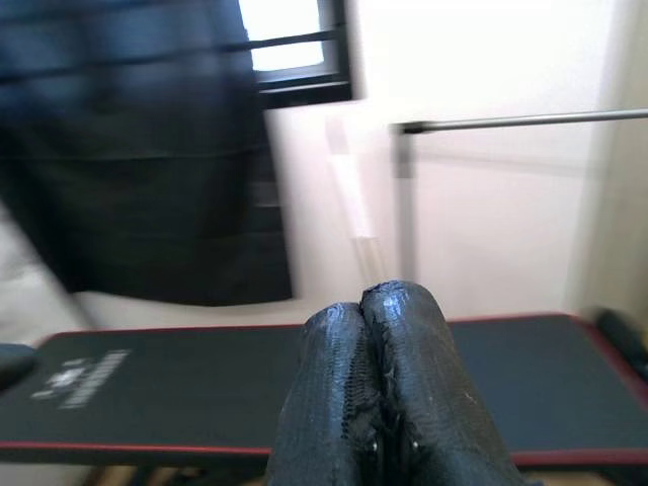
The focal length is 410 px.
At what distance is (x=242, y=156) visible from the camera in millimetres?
916

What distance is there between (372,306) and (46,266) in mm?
1156

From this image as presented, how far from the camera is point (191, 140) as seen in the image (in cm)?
90.9

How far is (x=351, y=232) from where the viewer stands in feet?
3.36

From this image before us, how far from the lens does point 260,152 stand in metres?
0.91

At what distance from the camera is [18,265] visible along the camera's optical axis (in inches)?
37.07

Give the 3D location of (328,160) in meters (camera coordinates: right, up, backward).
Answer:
(0.010, 0.179, -0.946)

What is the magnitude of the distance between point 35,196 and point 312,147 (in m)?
0.68

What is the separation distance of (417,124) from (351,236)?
333mm

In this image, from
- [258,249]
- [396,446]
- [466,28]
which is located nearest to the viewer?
[396,446]

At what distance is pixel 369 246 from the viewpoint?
1.03 meters

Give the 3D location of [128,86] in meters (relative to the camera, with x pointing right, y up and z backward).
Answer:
(-0.419, 0.326, -0.880)

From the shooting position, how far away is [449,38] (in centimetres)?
82.9

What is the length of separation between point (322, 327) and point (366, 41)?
87.2cm

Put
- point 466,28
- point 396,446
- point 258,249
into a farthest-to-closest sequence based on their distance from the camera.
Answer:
point 258,249, point 466,28, point 396,446

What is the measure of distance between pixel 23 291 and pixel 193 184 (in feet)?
1.50

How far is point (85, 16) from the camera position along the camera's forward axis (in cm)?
83.4

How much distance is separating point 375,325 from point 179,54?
915 mm

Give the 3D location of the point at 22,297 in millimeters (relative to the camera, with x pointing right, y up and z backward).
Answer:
(-684, -133, -936)

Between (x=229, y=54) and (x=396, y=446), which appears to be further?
(x=229, y=54)

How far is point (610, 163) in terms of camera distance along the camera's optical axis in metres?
0.91

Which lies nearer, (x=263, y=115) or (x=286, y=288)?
(x=263, y=115)

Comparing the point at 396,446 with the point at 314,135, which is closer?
the point at 396,446
